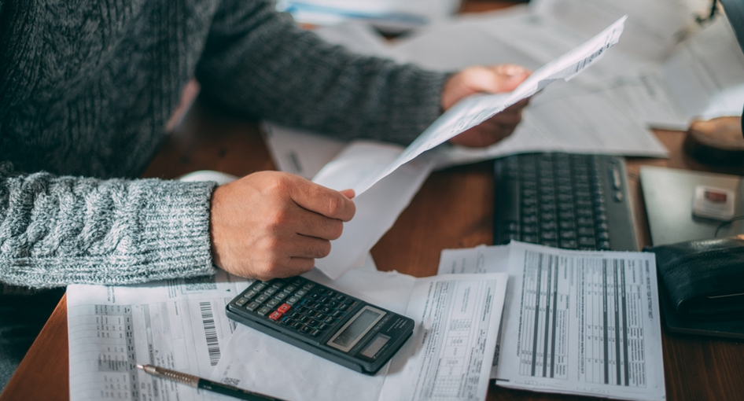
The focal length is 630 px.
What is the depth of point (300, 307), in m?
0.509
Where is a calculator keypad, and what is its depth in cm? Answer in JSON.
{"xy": [296, 305], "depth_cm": 51.0}
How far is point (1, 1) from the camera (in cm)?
51.1
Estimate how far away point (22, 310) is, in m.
0.592
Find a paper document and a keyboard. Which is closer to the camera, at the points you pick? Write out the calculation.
Paper document: pixel (496, 102), depth ~ 56.8 cm
Keyboard: pixel (564, 201), depth ~ 62.9 cm
Comparison: 56.8 < 62.9
Answer: paper document
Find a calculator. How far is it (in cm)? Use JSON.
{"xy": [322, 321], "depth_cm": 49.7}
